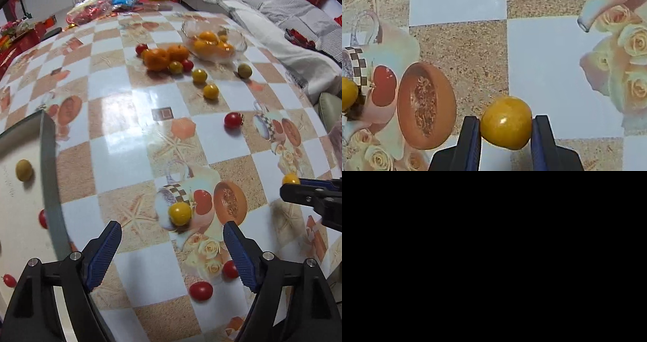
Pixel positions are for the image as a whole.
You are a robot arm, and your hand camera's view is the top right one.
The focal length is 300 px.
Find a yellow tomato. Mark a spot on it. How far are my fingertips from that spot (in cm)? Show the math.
Where the fingertips would meet: at (506, 133), depth: about 12.9 cm
Yellow tomato: at (506, 123), depth: about 10.9 cm
Forward = object depth - fingertip depth = 10.9 - 12.9 = -2.0 cm
Right of the fingertips: about 0.0 cm
Down from the fingertips: about -1.0 cm
Straight-line distance = sqrt(forward^2 + right^2 + down^2) = sqrt((-2.0)^2 + 0.0^2 + (-1.0)^2) = 2.2 cm
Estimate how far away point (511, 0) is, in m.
0.165
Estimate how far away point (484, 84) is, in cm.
16.5
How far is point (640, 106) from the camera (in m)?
0.143
